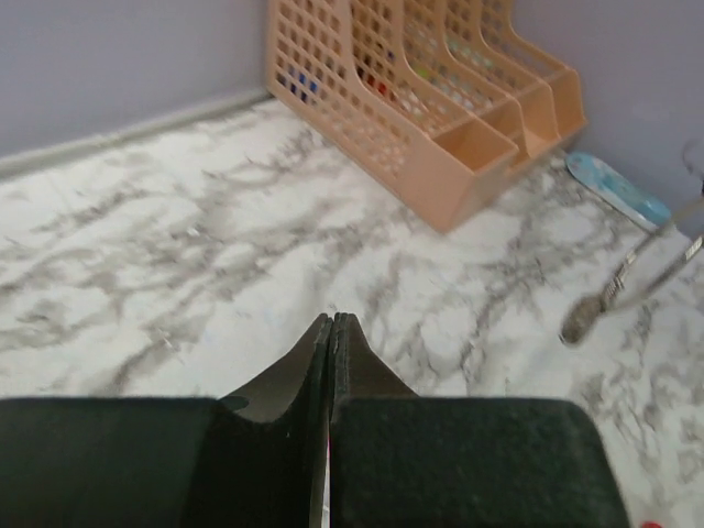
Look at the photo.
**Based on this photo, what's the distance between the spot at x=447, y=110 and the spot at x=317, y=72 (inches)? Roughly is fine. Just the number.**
6

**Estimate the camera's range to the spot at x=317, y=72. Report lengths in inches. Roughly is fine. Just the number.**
20

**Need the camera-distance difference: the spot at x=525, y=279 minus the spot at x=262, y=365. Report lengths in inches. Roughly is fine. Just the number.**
5

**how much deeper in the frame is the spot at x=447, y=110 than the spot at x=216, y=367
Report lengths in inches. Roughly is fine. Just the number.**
6

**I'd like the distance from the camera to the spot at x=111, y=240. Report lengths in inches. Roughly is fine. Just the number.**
15

